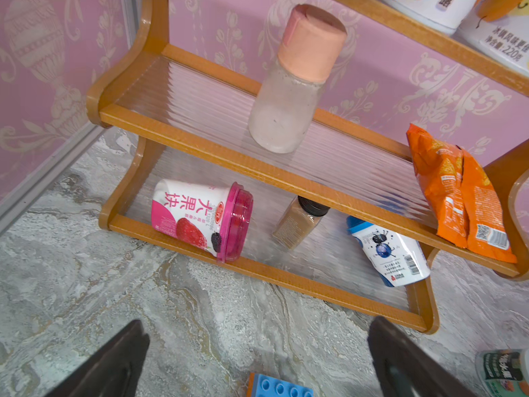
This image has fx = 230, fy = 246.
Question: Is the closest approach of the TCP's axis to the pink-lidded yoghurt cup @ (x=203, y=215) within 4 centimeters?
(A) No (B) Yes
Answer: A

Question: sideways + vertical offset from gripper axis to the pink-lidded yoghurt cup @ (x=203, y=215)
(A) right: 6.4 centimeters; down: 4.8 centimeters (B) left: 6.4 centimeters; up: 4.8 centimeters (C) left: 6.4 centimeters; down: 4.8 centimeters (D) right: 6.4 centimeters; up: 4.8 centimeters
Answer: C

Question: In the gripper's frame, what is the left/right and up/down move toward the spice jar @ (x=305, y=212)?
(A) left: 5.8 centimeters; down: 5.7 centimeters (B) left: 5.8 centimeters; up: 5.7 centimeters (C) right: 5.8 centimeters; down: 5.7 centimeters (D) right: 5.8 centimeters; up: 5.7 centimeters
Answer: C

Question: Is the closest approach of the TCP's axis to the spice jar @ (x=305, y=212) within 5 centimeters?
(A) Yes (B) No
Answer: B

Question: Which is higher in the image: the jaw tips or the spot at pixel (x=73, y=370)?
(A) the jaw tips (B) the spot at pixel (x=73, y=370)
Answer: A

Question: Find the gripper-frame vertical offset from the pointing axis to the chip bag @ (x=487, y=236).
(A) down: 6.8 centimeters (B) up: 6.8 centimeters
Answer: A

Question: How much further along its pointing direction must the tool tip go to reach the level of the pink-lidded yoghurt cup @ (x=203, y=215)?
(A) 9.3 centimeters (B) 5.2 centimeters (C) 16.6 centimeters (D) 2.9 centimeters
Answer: C

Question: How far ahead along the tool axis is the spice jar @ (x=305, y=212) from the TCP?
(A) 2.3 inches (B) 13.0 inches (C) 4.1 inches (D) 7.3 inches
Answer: D

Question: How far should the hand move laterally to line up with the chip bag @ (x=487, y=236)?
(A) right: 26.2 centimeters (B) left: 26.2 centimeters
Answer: A

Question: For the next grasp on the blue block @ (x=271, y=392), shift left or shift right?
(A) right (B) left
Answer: A

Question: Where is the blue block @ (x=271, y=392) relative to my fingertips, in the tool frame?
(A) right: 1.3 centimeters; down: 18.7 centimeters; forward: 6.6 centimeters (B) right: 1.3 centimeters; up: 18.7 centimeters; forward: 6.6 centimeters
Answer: A

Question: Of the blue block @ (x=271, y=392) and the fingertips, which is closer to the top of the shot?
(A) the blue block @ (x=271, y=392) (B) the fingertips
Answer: B

